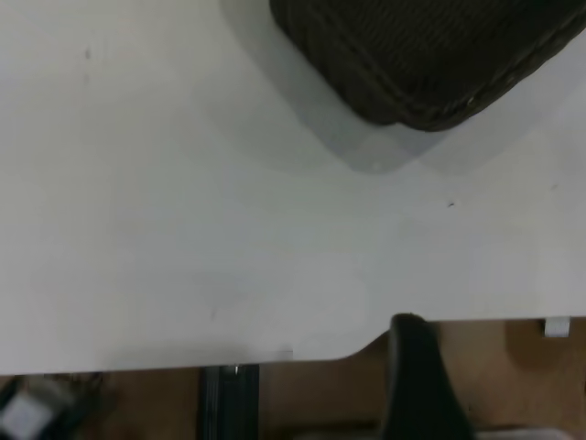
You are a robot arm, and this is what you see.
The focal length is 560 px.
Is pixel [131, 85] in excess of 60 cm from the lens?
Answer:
no
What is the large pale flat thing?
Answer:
It looks like a white tabletop, with its edge visible near the bottom.
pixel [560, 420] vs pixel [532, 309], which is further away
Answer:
pixel [560, 420]
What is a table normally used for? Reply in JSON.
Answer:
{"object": "table", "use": "holding things at a convenient height"}
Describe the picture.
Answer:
A dark, textured fabric-like object with rounded corners sits on a white surface with a few small specks, while a blurry dark shape and a brown area appear below the surface's edge.
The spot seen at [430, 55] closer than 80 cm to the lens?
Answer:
yes
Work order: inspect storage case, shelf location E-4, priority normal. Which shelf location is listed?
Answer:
Shelf location E-4.
